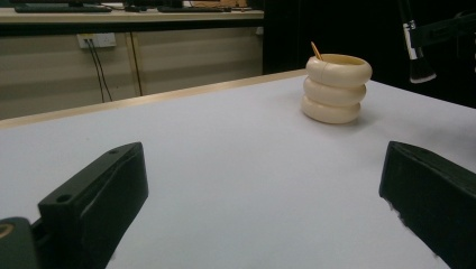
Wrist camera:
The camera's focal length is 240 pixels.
- Is the cream holder near (339, 73) more or less of a hazard to an arm working on the right side of the view than to one on the left?
- more
- If the photo were flipped horizontally, which side would the cream holder near (339, 73) be on, right or left?
- left
